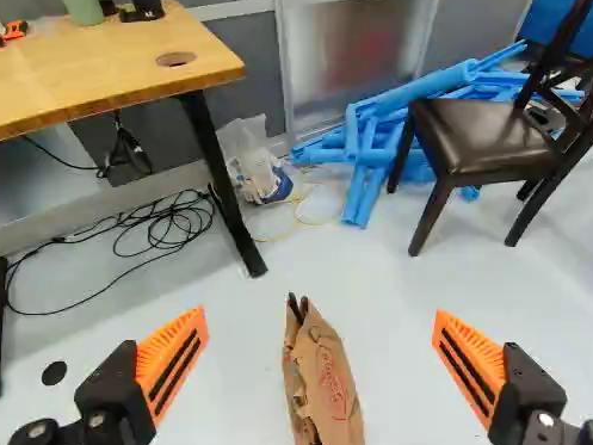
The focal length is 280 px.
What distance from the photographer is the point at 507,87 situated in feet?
4.740

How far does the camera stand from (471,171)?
0.797 metres

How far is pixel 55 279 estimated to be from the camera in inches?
45.88

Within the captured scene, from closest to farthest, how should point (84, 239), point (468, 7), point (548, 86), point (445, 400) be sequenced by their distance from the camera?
point (445, 400) < point (548, 86) < point (84, 239) < point (468, 7)

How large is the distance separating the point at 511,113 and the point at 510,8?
49.14 inches

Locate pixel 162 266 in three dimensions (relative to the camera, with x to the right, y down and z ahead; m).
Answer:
(-0.523, 0.179, 1.168)

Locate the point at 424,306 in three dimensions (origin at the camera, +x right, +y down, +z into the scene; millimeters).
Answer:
(456, 298, 955)

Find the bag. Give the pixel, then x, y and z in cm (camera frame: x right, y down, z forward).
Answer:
[333,399], at (8.3, 39.9, 60.0)

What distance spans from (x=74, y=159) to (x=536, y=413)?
4.784 feet

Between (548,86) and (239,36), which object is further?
(239,36)

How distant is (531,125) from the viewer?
929 mm

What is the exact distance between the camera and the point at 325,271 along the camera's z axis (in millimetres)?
1089

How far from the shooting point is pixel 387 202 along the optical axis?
132.7 centimetres

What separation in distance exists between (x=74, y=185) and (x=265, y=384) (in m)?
1.084

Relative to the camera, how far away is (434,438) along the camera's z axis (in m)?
0.686

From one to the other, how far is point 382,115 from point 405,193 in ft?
1.380

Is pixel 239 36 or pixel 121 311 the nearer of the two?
pixel 121 311

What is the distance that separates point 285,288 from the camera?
1056 millimetres
